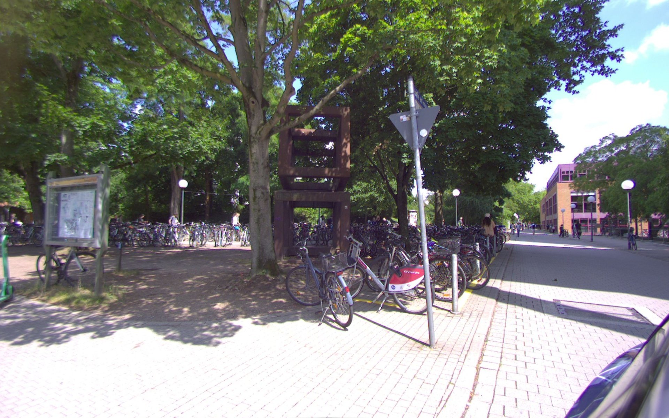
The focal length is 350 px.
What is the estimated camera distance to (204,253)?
45.2ft

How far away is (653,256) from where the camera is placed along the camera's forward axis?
49.3ft

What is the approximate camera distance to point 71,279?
26.5 feet

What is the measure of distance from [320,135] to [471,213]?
39251mm

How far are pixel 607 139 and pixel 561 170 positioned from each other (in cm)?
1804

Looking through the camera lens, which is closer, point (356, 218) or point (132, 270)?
point (132, 270)

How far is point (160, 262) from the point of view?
1128 centimetres

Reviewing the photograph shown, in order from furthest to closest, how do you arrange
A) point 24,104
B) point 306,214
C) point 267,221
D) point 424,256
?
point 306,214, point 24,104, point 267,221, point 424,256

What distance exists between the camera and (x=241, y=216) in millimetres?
36100

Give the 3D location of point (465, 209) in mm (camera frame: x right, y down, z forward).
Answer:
(17315, 517, 44116)

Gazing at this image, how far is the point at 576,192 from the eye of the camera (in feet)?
203

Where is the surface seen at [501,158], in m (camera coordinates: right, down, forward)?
(5.72, -1.49, 11.53)

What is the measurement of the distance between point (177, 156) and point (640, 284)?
48.2 ft

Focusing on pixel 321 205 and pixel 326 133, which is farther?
pixel 321 205

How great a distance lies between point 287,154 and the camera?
12.5 meters

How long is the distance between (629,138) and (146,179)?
56.9 metres

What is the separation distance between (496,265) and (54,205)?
10.7m

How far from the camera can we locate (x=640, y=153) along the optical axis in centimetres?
4692

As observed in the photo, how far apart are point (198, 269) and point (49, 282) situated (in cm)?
320

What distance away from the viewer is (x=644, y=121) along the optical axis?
149ft

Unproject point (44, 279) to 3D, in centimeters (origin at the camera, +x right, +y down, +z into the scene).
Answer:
(-679, 171, 822)

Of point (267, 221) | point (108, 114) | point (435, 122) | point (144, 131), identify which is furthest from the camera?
point (144, 131)
